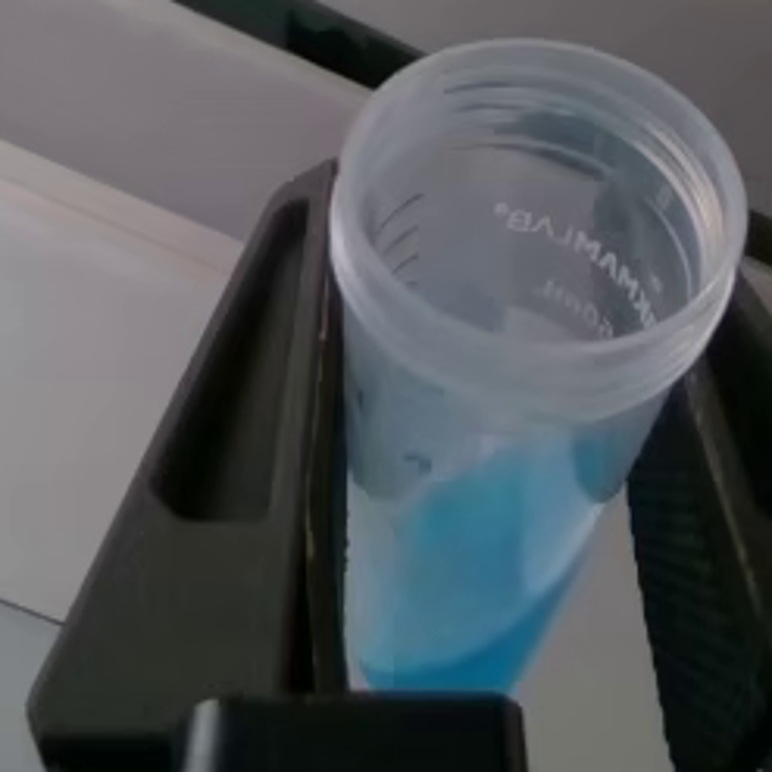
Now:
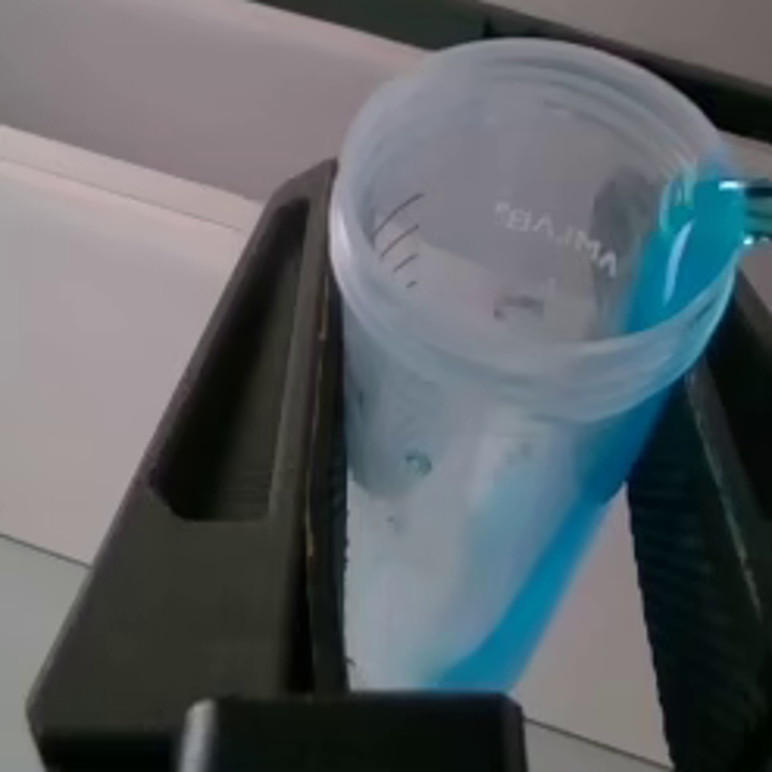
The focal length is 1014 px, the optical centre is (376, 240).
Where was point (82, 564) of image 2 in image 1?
out of view
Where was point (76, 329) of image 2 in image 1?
out of view
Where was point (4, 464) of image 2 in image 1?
out of view
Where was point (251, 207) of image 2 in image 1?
[43, 168]
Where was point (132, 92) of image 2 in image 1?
out of view
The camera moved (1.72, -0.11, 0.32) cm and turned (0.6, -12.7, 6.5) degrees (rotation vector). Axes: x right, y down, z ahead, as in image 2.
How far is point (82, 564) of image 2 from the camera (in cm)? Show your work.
Match in image 1: out of view, so can't triangulate
Estimated depth ~ 106.8 cm
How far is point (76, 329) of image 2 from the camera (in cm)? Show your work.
Match in image 1: out of view, so can't triangulate
Estimated depth ~ 91.8 cm
